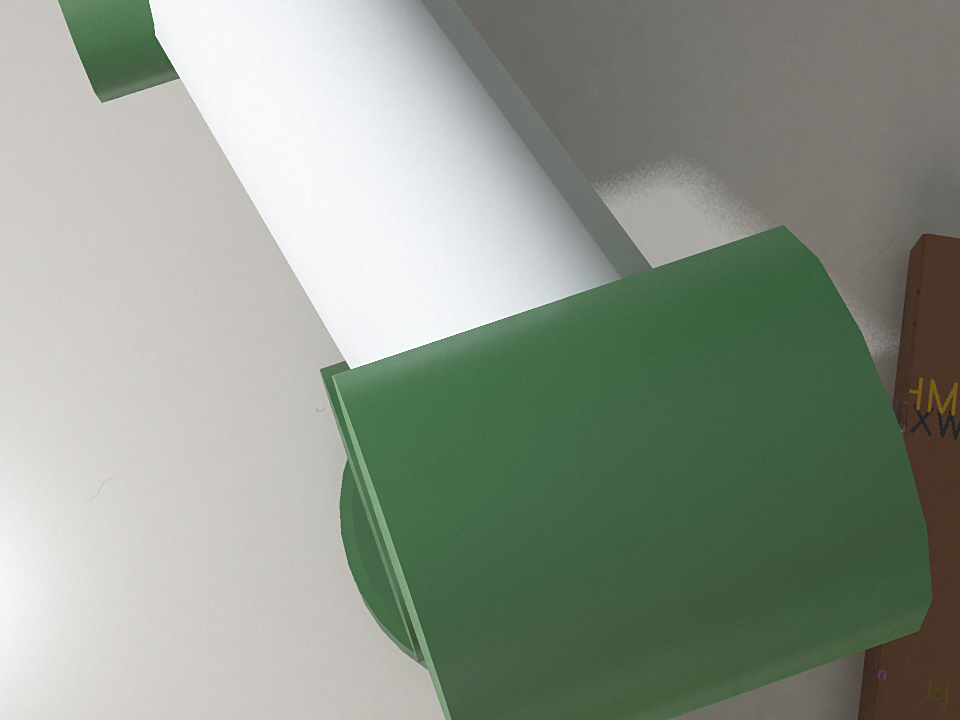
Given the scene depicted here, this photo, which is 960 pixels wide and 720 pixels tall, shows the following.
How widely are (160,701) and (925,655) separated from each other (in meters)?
0.23

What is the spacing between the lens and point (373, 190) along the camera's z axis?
40.6cm

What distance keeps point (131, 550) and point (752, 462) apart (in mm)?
333

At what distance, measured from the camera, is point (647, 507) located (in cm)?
34.7

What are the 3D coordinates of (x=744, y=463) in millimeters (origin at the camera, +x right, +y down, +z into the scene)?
(46, 18, 349)

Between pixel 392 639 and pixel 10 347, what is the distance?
157 millimetres

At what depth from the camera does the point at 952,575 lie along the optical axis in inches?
24.43

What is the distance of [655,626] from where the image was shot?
351 millimetres

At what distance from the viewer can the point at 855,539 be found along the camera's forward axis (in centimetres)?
35.3

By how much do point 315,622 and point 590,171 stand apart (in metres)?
0.17

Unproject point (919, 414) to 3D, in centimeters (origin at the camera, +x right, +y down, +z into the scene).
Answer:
(13.7, 1.7, 63.3)

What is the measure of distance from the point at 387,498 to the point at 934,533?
1.046 feet

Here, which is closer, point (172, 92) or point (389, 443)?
point (389, 443)

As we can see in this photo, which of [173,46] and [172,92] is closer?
[173,46]

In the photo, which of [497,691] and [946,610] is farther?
[946,610]

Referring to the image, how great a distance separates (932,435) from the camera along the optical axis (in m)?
0.63

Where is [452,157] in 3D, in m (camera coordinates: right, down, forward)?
(-0.005, -0.040, 0.403)

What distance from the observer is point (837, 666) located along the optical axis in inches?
24.94

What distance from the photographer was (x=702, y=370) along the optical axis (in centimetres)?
35.4

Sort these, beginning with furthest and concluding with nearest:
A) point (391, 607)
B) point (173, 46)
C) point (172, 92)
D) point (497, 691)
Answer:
point (172, 92), point (391, 607), point (173, 46), point (497, 691)

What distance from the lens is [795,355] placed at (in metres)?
0.35

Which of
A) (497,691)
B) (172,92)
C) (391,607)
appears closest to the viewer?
(497,691)

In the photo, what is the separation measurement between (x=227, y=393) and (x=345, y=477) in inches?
2.41
